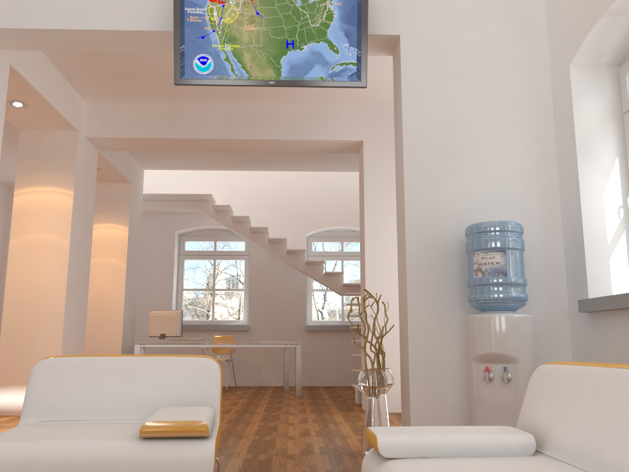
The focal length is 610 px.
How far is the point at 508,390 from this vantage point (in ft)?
12.3

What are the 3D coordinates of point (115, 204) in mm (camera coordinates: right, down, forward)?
(-2873, -449, 8814)

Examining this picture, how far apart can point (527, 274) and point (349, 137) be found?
3218mm

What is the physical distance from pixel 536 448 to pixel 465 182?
103 inches

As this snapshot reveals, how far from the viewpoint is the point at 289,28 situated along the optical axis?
4371 mm

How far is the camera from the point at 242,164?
936 cm

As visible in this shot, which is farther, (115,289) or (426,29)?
(115,289)

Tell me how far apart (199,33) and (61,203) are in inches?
122

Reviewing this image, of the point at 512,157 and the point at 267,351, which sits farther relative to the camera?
the point at 267,351

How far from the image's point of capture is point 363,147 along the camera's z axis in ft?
22.9

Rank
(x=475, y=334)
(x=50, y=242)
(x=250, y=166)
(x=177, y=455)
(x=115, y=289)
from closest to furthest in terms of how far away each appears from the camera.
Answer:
(x=177, y=455)
(x=475, y=334)
(x=50, y=242)
(x=115, y=289)
(x=250, y=166)

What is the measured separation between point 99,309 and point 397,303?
4338mm

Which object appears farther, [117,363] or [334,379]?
[334,379]

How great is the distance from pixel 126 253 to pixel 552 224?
6169 mm

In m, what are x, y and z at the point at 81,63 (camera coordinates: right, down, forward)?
(-2.28, -1.68, 5.94)

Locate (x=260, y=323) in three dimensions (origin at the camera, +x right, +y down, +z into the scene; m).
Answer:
(-0.93, 1.49, 10.50)

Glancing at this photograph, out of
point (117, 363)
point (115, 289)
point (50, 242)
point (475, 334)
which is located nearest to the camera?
point (117, 363)

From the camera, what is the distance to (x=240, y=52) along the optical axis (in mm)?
4376

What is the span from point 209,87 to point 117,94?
106cm

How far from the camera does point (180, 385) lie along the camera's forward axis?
9.79ft

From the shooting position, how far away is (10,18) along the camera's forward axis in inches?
177

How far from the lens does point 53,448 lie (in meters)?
2.32

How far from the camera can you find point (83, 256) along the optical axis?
271 inches
